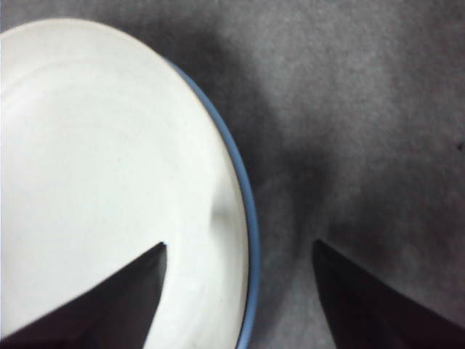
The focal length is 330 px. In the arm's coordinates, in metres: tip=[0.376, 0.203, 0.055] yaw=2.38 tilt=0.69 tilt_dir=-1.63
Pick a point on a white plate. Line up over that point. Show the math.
White plate: pixel (117, 165)
Where the gripper would land: (240, 252)
Error right in the image ≈ -0.074 m
Error up in the image ≈ 0.039 m
Image right, in the arm's axes = (cos(yaw), sin(yaw)) = (cos(2.38), sin(2.38)) = (-0.724, 0.690)
Image up, in the arm's axes = (-sin(yaw), cos(yaw)) = (-0.690, -0.724)
Move = error right * image right + error up * image up = -0.074 * (-0.724, 0.690) + 0.039 * (-0.690, -0.724) = (0.027, -0.079) m
Target = tip + move = (0.376, 0.203) + (0.027, -0.079) = (0.403, 0.124) m
Distance to move = sqrt(0.027^2 + (-0.079)^2) = 0.083 m
Already lined up (within 0.02 m)? 0.083 >= 0.02, so no
